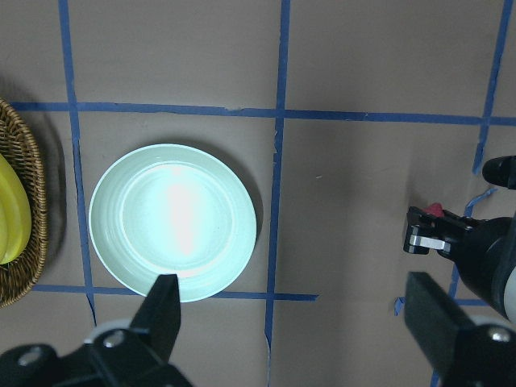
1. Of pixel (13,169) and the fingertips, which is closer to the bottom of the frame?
the fingertips
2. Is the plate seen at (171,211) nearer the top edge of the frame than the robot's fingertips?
yes
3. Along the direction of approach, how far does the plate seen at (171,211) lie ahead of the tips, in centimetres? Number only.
29.4
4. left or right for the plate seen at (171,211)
left
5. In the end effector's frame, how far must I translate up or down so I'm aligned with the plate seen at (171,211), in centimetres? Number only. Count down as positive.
4.7
